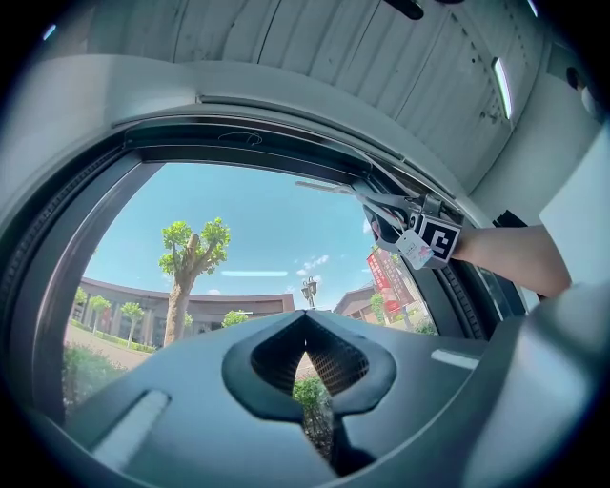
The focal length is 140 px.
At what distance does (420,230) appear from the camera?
0.176 metres

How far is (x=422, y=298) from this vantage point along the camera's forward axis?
256 millimetres

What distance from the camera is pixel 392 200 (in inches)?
9.52

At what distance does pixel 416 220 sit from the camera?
188 mm

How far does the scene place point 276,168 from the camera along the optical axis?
40.3 cm

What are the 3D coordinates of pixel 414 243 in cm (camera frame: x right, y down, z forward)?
(15.9, 0.4, 18.2)

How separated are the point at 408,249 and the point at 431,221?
0.173ft

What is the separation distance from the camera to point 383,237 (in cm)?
23.1

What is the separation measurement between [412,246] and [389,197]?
11.0 cm

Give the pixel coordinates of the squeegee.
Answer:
(334, 190)

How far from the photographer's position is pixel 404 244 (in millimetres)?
194

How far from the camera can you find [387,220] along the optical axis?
237 mm

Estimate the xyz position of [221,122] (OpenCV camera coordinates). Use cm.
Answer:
(-20.9, -29.6, 26.8)

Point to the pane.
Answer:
[239,249]
